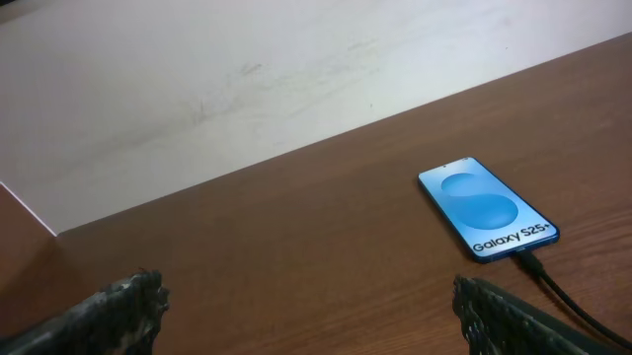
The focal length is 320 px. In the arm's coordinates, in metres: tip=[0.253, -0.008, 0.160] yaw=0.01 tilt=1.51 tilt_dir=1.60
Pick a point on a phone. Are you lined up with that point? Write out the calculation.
Phone: pixel (501, 227)
Where the gripper would land, going straight down: below the image
Gap right in the image ≈ 0.129 m
Gap up in the image ≈ 0.173 m
Image right, in the arm's axes = (cos(yaw), sin(yaw)) = (cos(0.01), sin(0.01)) = (1.000, 0.010)
Image up, in the arm's axes = (-sin(yaw), cos(yaw)) = (-0.010, 1.000)
Move = gap right × image right + gap up × image up = 0.129 × (1.000, 0.010) + 0.173 × (-0.010, 1.000) = (0.127, 0.174) m
Goal = tip + move = (0.253, -0.008) + (0.127, 0.174) = (0.380, 0.166) m
Distance to move = √(0.127² + 0.174²) = 0.215 m
Lined up (within 0.02 m)? 0.215 ≥ 0.02, so no
